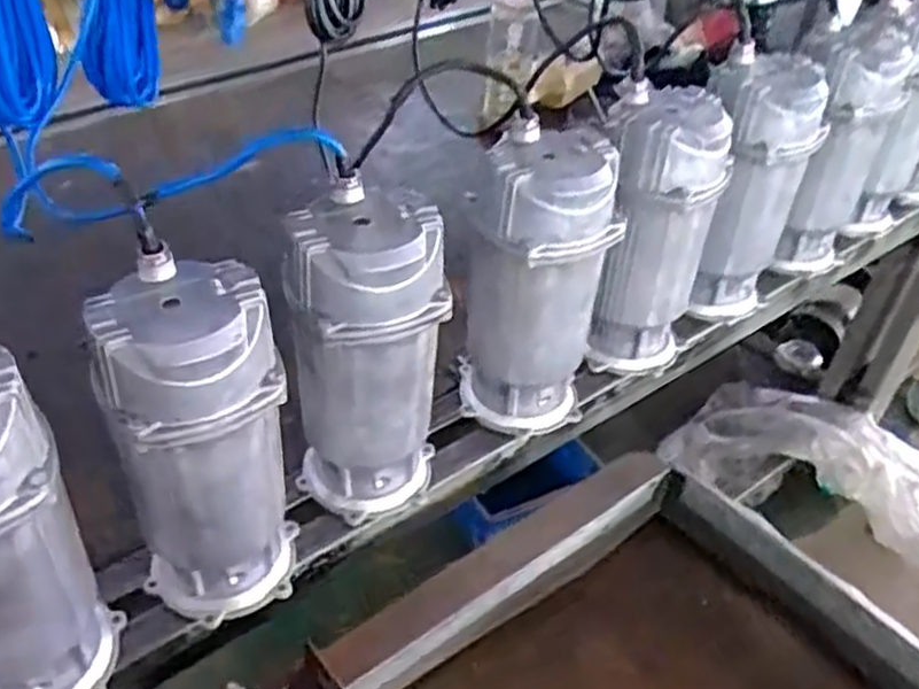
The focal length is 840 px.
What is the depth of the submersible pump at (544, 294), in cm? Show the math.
Edges: (536, 116), (524, 434)
Actual span ≈ 31.9 cm
Span in pixels = √((536 - 524)² + (434 - 116)²) = 318 px
Distance = focal length × actual span / span in pixels = 840 × 31.9 / 318 = 84.3 cm
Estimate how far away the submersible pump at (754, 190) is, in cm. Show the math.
Edges: (775, 52), (749, 312)
Actual span ≈ 30.4 cm
Span in pixels = √((775 - 749)² + (312 - 52)²) = 261 px
Distance = focal length × actual span / span in pixels = 840 × 30.4 / 261 = 97.8 cm
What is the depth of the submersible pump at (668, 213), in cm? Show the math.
Edges: (674, 87), (649, 371)
Actual span ≈ 30.9 cm
Span in pixels = √((674 - 649)² + (371 - 87)²) = 285 px
Distance = focal length × actual span / span in pixels = 840 × 30.9 / 285 = 91.1 cm
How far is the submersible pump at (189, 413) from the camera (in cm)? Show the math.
Edges: (157, 251), (247, 614)
Actual span ≈ 29.9 cm
Span in pixels = √((247 - 157)² + (614 - 251)²) = 374 px
Distance = focal length × actual span / span in pixels = 840 × 29.9 / 374 = 67.2 cm
